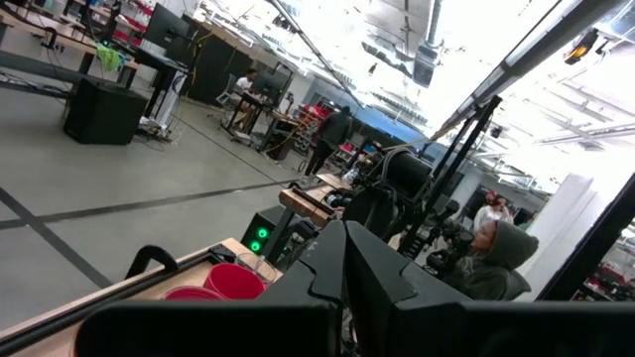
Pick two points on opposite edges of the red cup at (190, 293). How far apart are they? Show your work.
Real size: about 5.8 cm
Endpoints: (166, 293), (218, 293)
Size in pixels = 218 - 166 = 52 px
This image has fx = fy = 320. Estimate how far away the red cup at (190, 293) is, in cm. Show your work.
Distance from the camera = focal length * real size / size in pixels = 320 * 5.8 / 52 = 35.7 cm
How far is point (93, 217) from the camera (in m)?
2.22
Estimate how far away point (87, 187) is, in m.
2.51
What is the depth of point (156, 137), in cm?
434.8
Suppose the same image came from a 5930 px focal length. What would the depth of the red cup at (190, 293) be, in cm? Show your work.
Distance from the camera = focal length * real size / size in pixels = 5930 * 5.8 / 52 = 661.4 cm
